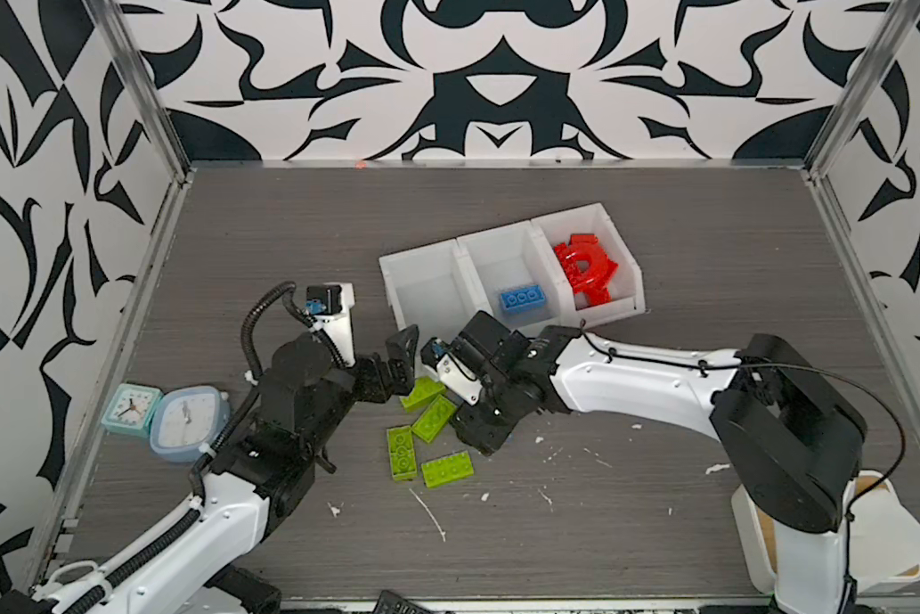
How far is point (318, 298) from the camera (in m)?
0.722
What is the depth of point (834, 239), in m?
1.190
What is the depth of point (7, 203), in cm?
82.8
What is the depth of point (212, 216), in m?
1.225
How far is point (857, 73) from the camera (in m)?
1.132
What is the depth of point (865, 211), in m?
1.164
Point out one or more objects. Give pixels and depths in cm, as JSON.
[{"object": "small teal alarm clock", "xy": [132, 411], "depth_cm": 91.2}, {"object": "green lego brick", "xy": [402, 444], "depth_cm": 89.1}, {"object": "green lego brick", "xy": [452, 469], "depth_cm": 87.9}]
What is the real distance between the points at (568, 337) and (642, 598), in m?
0.357
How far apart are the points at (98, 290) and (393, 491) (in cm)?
55.6
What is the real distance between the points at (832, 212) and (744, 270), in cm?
25.1
